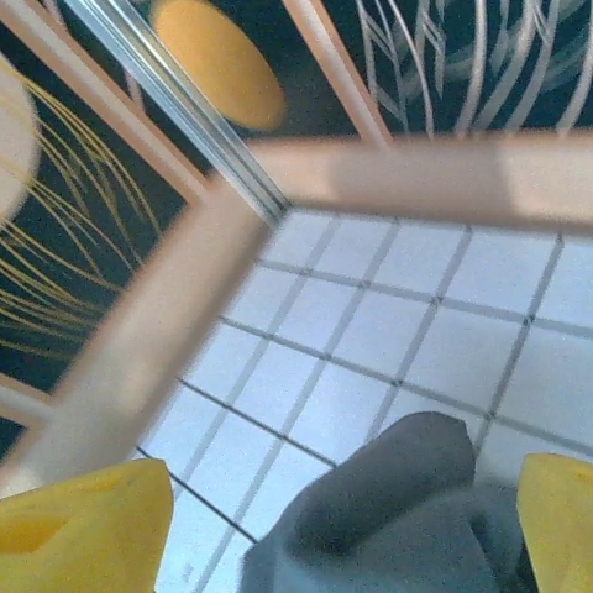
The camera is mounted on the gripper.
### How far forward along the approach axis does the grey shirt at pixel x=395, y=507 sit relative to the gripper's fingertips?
Roughly 17.6 centimeters ahead of the tips.

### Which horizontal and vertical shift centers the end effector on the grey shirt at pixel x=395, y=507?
4.2 centimeters right and 21.2 centimeters down in the gripper frame.

